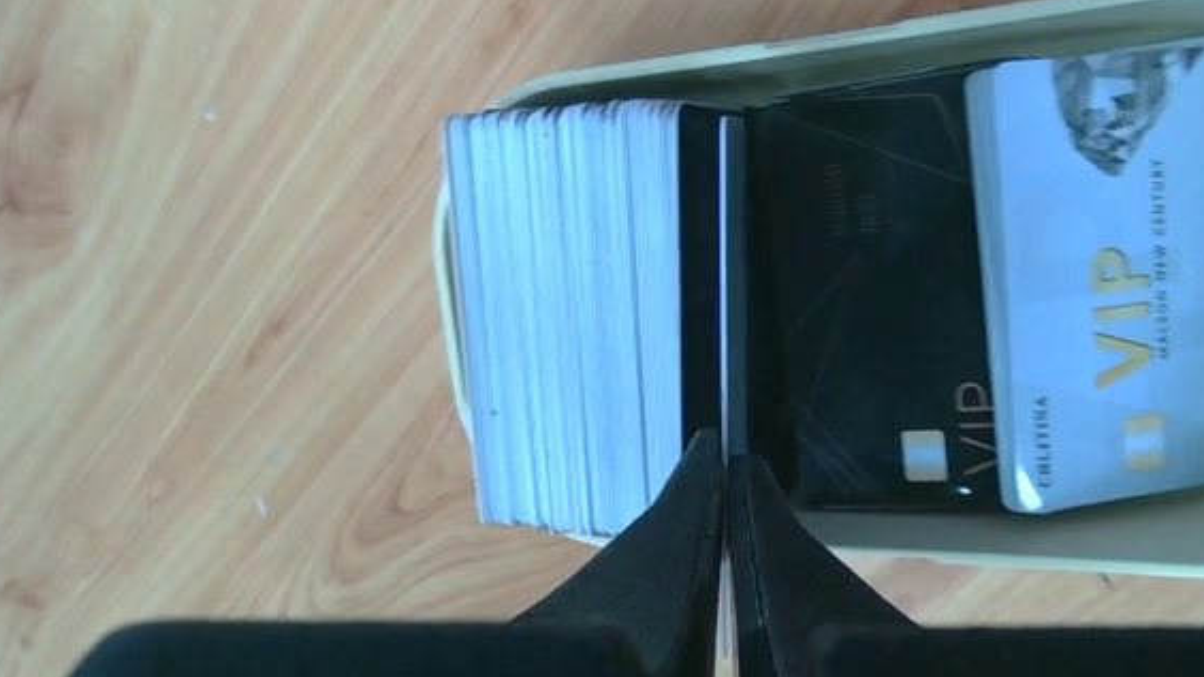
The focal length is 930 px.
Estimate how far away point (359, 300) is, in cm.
27.2
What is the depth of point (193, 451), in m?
0.31
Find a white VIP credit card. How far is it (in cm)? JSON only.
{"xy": [1115, 133], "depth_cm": 17.1}
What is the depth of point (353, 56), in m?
0.26
